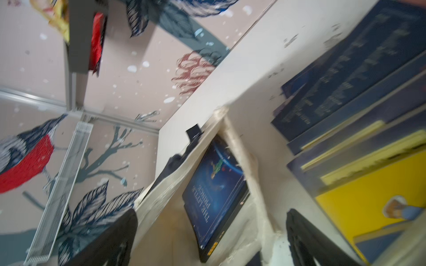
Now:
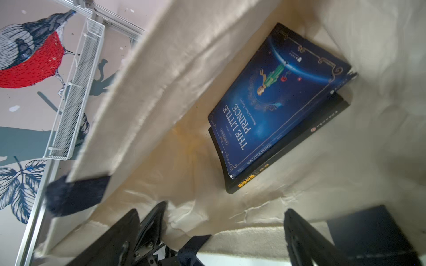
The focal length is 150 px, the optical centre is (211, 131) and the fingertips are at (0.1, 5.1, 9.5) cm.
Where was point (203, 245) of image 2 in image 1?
out of view
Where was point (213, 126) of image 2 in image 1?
[186, 203]
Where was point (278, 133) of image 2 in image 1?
[224, 208]
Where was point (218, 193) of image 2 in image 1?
[193, 265]
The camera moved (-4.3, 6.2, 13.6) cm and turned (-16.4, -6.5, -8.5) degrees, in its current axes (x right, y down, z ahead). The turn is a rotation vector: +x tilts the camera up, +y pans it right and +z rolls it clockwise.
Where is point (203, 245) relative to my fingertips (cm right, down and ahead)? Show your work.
Same point in image 1: out of view, so can't triangulate
Depth ≈ 19.4 cm
Right of the camera ≈ -1.0 cm
Down from the camera ≈ 13.9 cm
From the fingertips = (right, down, depth) - fingertips = (-1.0, 13.9, 19.4) - (0.1, 5.1, 9.5) = (-1.1, 8.8, 9.9) cm
If I closed now, would that point be between the fingertips? no
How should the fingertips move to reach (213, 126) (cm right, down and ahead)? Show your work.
Same point in image 1: (186, 203)
Lens distortion: small, but non-square pixels can throw off triangulation
Depth ≈ 33.2 cm
Right of the camera = (x - centre x) * depth / focal length = (213 - 211) * 33.2 / 150 = 0.4 cm
Down from the camera = (y - centre y) * depth / focal length = (126 - 131) * 33.2 / 150 = -1.1 cm
From the fingertips = (right, down, depth) - fingertips = (0.4, -1.1, 33.2) - (0.1, 5.1, 9.5) = (0.3, -6.2, 23.7) cm
If I closed now, would that point be between the fingertips? no
